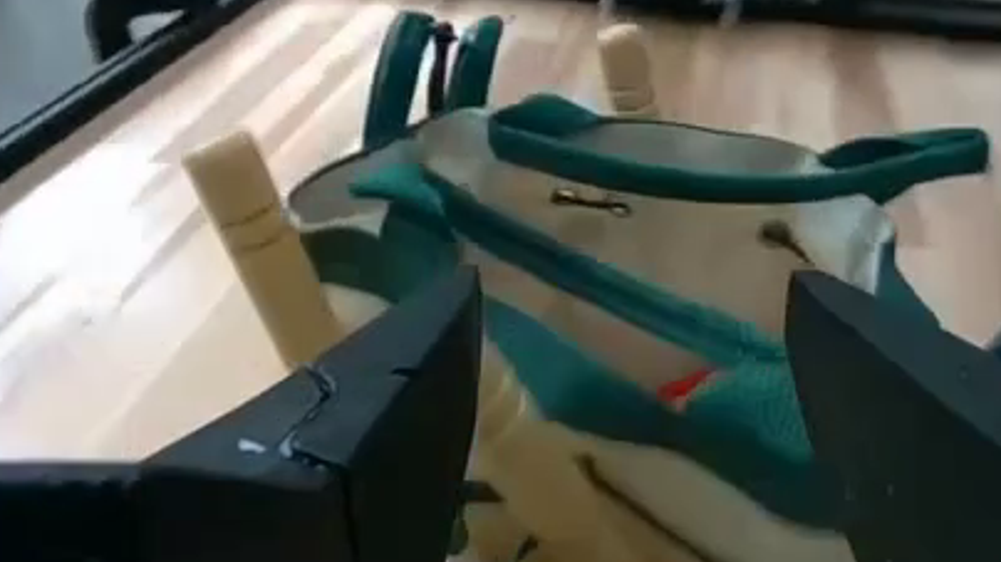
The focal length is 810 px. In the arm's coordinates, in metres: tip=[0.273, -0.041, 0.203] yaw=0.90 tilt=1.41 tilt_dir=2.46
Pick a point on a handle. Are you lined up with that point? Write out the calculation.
Handle: pixel (880, 164)
Where the gripper would land if it went straight down: below the image
Offset right in the image ≈ 0.090 m
Offset up in the image ≈ 0.129 m
Image right, in the arm's axes = (cos(yaw), sin(yaw)) = (cos(0.90), sin(0.90)) = (0.622, 0.783)
Image up, in the arm's axes = (-sin(yaw), cos(yaw)) = (-0.783, 0.622)
Move = offset right × image right + offset up × image up = 0.090 × (0.622, 0.783) + 0.129 × (-0.783, 0.622) = (-0.045, 0.151) m
Target = tip + move = (0.273, -0.041) + (-0.045, 0.151) = (0.228, 0.110) m
Length of the move = √((-0.045)² + 0.151²) = 0.158 m
Lined up (within 0.02 m)? 0.158 ≥ 0.02, so no
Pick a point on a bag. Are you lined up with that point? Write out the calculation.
Bag: pixel (638, 226)
Where the gripper would land if it went straight down: below the image
Offset right in the image ≈ 0.017 m
Offset up in the image ≈ 0.123 m
Image right, in the arm's axes = (cos(yaw), sin(yaw)) = (cos(0.90), sin(0.90)) = (0.622, 0.783)
Image up, in the arm's axes = (-sin(yaw), cos(yaw)) = (-0.783, 0.622)
Move = offset right × image right + offset up × image up = 0.017 × (0.622, 0.783) + 0.123 × (-0.783, 0.622) = (-0.086, 0.090) m
Target = tip + move = (0.273, -0.041) + (-0.086, 0.090) = (0.187, 0.049) m
Length of the move = √((-0.086)² + 0.090²) = 0.124 m
Lined up (within 0.02 m)? 0.124 ≥ 0.02, so no
